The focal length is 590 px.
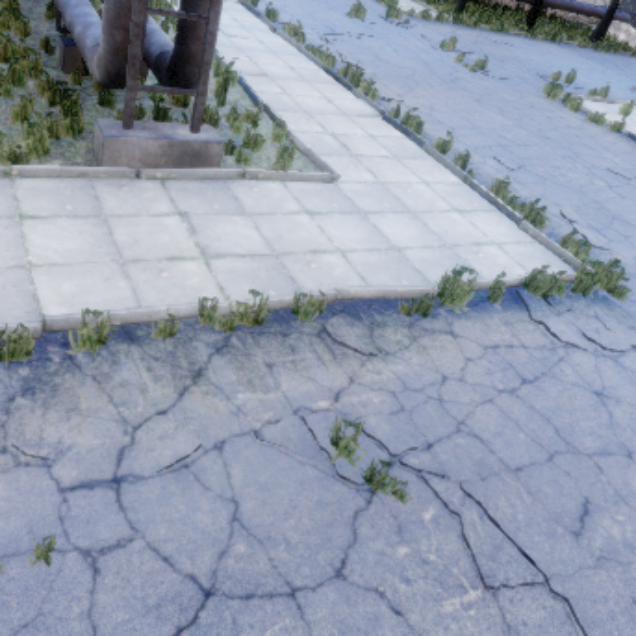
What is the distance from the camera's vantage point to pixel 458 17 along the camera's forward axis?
28.0 meters

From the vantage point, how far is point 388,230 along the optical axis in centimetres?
913

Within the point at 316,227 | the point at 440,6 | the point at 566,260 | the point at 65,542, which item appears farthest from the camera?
the point at 440,6

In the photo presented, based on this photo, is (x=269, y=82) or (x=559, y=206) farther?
(x=269, y=82)

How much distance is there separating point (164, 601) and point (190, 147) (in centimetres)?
629

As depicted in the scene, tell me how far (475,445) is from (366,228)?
402 centimetres

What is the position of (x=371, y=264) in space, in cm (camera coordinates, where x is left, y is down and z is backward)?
(-71, -75, -820)

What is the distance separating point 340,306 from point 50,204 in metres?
3.84

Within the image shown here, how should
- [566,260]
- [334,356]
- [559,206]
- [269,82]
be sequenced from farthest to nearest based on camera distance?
1. [269,82]
2. [559,206]
3. [566,260]
4. [334,356]

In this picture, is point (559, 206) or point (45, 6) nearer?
point (559, 206)

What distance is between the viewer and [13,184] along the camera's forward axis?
7.30 metres

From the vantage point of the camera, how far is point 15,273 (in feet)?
19.8

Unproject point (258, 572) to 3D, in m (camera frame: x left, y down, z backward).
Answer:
(0.45, 1.83, -4.34)

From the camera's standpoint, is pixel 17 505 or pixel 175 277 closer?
pixel 17 505

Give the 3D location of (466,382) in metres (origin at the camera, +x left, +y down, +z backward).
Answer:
(-1.61, 0.70, -6.75)

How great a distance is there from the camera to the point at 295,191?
30.6 feet

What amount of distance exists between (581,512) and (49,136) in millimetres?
8277

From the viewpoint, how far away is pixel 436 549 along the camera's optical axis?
494cm

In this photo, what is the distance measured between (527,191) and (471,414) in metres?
7.20

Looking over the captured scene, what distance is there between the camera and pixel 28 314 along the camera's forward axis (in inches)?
222

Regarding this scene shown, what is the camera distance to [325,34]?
18601mm

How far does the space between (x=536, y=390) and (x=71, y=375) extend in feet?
16.5

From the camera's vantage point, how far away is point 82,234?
22.6 ft
